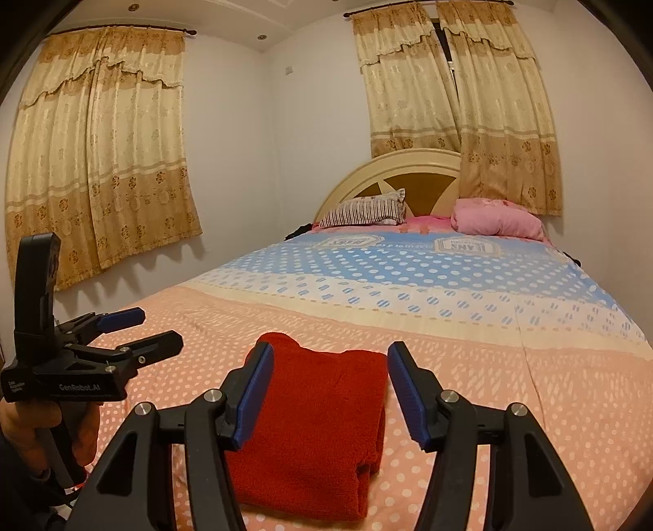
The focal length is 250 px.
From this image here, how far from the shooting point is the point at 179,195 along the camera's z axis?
59.39 inches

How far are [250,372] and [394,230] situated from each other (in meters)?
1.403

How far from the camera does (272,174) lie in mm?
2327

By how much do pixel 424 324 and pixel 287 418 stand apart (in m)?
0.337

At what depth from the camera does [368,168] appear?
1.849 meters

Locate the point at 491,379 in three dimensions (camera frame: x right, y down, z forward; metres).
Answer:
(0.246, 0.147, 0.301)

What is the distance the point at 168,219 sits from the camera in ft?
4.821

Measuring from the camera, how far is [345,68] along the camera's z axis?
1615 millimetres

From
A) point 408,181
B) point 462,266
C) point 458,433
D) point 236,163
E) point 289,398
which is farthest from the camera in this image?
point 236,163

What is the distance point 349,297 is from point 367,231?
91.7 cm

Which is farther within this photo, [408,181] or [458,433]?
[408,181]

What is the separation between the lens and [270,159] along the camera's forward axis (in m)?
2.268

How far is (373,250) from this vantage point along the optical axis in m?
1.032

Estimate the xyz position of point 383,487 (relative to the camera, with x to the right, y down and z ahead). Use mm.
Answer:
(53, 201, 180)

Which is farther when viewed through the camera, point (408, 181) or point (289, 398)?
point (408, 181)

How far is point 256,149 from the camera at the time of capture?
209.9 centimetres

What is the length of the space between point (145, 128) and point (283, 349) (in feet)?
6.012

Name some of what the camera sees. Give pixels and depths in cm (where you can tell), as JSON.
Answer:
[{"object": "folded blanket", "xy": [496, 219], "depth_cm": 110.8}, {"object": "headboard", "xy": [408, 172], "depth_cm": 169.8}, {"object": "red garment", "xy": [318, 429]}, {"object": "striped pillow", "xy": [363, 210], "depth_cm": 170.8}]
